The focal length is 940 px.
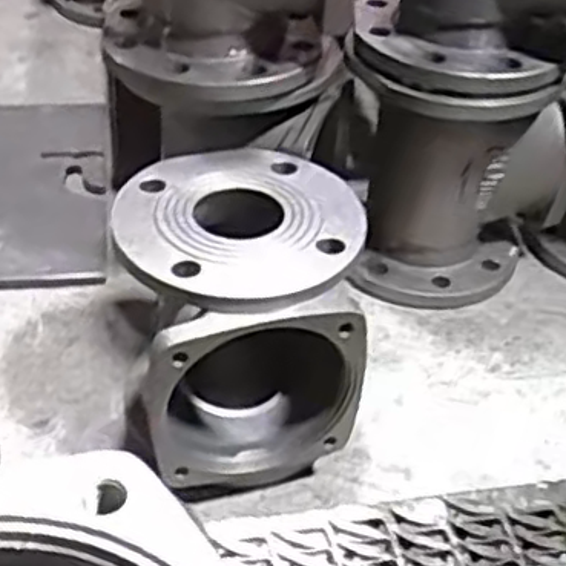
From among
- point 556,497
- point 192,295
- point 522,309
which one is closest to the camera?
point 556,497

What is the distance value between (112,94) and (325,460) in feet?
1.94

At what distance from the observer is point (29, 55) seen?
1.26m

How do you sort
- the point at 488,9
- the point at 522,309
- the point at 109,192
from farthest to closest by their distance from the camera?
1. the point at 109,192
2. the point at 522,309
3. the point at 488,9

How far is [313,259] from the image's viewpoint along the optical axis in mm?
640

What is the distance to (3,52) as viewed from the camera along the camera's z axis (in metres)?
1.27

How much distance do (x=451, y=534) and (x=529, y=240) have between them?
21.36 inches

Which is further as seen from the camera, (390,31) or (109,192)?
(109,192)

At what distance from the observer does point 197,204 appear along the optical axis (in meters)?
0.70

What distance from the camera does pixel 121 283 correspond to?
3.016 feet

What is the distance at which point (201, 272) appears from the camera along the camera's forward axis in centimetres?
62.8

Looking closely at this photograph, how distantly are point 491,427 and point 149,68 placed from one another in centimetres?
40.9

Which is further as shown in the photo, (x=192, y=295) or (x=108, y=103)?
(x=108, y=103)

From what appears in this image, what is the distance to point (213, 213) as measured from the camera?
688 millimetres

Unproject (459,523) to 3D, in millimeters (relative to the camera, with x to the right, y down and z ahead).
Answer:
(89, 122, 478)

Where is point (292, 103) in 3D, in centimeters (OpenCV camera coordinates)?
(0.7, -14.7, 77.7)

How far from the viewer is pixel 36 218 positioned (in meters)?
1.00

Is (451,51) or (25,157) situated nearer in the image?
(451,51)

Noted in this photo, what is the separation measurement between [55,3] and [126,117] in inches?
13.87

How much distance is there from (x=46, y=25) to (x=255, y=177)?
74.6 cm

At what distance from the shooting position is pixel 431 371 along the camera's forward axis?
840 mm

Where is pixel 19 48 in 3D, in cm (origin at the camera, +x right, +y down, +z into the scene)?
(-35.8, -31.8, 127.2)

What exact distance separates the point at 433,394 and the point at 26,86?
0.72 m
